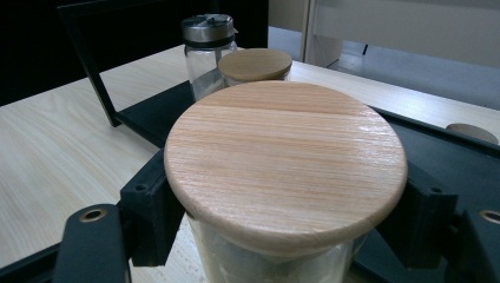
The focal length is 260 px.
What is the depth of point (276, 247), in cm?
5.3
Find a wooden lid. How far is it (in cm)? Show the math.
Location: (285, 159)
Edge pixels: (165, 168), (406, 168)
Size in the image = 406 - 165 = 241 px
True size ≈ 6.3 cm
Distance from the camera = focal length * true size / size in the image = 260 * 6.3 / 241 = 6.8 cm
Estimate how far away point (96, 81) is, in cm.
28.2
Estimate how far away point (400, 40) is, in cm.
136.9
